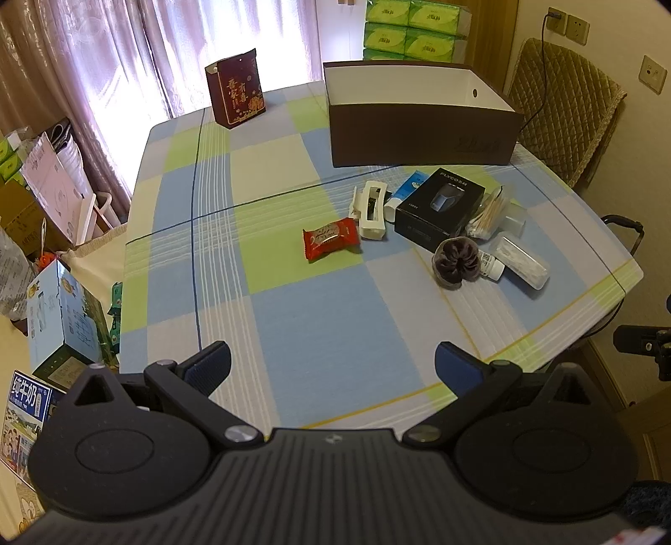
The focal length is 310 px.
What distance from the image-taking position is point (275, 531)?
0.035m

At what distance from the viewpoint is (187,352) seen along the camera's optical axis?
0.312m

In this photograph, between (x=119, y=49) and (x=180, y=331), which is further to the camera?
(x=119, y=49)

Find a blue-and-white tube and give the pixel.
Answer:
[409,189]

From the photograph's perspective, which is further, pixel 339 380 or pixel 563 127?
pixel 563 127

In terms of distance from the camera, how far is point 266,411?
0.903ft

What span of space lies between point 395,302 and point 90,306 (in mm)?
670

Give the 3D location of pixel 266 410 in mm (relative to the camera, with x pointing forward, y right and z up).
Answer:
(275, -69, -136)

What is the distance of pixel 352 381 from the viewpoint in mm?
292

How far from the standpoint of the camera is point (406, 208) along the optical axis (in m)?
0.371

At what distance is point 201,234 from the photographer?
41.6 cm

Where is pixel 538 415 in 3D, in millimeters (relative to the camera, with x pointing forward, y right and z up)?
(58, 48, -35)

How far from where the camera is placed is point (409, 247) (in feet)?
1.275

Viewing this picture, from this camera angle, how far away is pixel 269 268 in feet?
1.237

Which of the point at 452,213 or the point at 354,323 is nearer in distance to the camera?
the point at 354,323

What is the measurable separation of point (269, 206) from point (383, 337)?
9.96 inches

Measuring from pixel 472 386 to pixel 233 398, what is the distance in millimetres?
255

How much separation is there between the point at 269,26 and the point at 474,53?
2.836 ft
